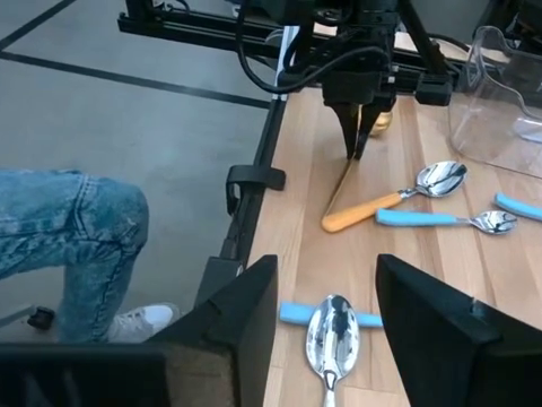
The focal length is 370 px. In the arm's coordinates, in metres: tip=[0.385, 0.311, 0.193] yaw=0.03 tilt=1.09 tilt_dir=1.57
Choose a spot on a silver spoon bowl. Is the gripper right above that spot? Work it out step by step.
Silver spoon bowl: at (331, 336)
Spot straight below the gripper: below the picture
Error right in the picture ≈ 0.031 m
Error up in the picture ≈ 0.050 m
Picture right, in the arm's axes = (cos(yaw), sin(yaw)) = (cos(0.03), sin(0.03)) = (1.000, 0.030)
Picture up, in the arm's axes = (-sin(yaw), cos(yaw)) = (-0.030, 1.000)
Move = error right × picture right + error up × picture up = 0.031 × (1.000, 0.030) + 0.050 × (-0.030, 1.000) = (0.029, 0.051) m
Target = tip + move = (0.385, 0.311) + (0.029, 0.051) = (0.414, 0.362) m
Length of the move = √(0.029² + 0.051²) = 0.059 m
Lined up (within 0.02 m)? 0.059 ≥ 0.02, so no
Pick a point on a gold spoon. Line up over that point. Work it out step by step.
Gold spoon: at (348, 175)
Spot straight below the gripper: below the picture
Error right in the picture ≈ 0.064 m
Error up in the picture ≈ 0.242 m
Picture right, in the arm's axes = (cos(yaw), sin(yaw)) = (cos(0.03), sin(0.03)) = (1.000, 0.030)
Picture up, in the arm's axes = (-sin(yaw), cos(yaw)) = (-0.030, 1.000)
Move = error right × picture right + error up × picture up = 0.064 × (1.000, 0.030) + 0.242 × (-0.030, 1.000) = (0.057, 0.244) m
Target = tip + move = (0.385, 0.311) + (0.057, 0.244) = (0.442, 0.555) m
Length of the move = √(0.057² + 0.244²) = 0.251 m
Lined up before the move (within 0.02 m)? 0.251 ≥ 0.02, so no
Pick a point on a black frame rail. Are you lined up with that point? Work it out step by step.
Black frame rail: at (255, 181)
Spot straight below the gripper: below the picture
Error right in the picture ≈ -0.040 m
Error up in the picture ≈ 0.213 m
Picture right, in the arm's axes = (cos(yaw), sin(yaw)) = (cos(0.03), sin(0.03)) = (1.000, 0.030)
Picture up, in the arm's axes = (-sin(yaw), cos(yaw)) = (-0.030, 1.000)
Move = error right × picture right + error up × picture up = -0.040 × (1.000, 0.030) + 0.213 × (-0.030, 1.000) = (-0.046, 0.212) m
Target = tip + move = (0.385, 0.311) + (-0.046, 0.212) = (0.339, 0.523) m
Length of the move = √((-0.046)² + 0.212²) = 0.217 m
Lined up (within 0.02 m)? 0.217 ≥ 0.02, so no
